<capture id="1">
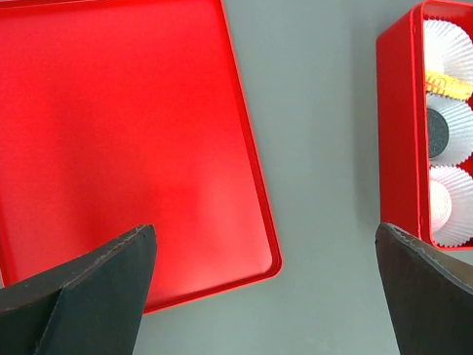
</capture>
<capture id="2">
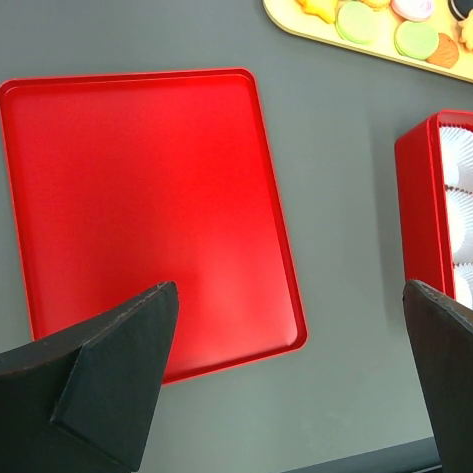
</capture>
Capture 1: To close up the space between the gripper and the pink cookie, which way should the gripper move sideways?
Right
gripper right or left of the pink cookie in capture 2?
Left
